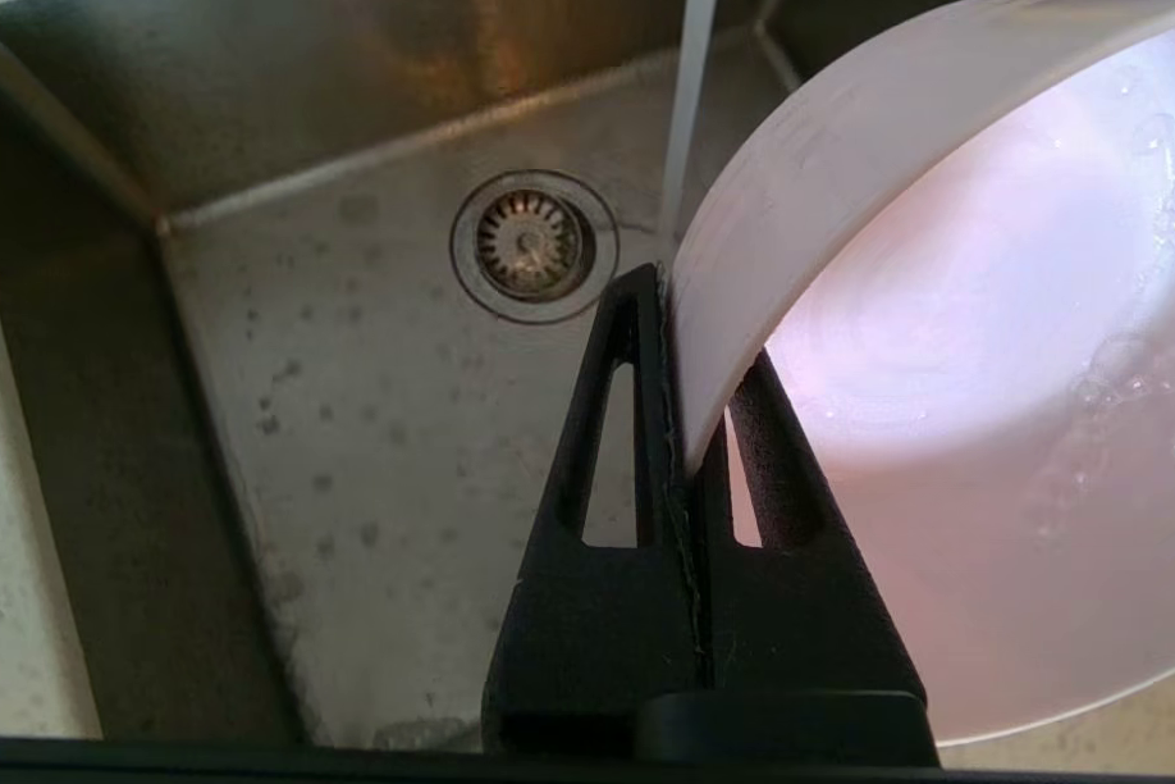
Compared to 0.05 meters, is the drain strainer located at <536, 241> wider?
Yes.
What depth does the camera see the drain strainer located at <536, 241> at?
About 0.561 meters.
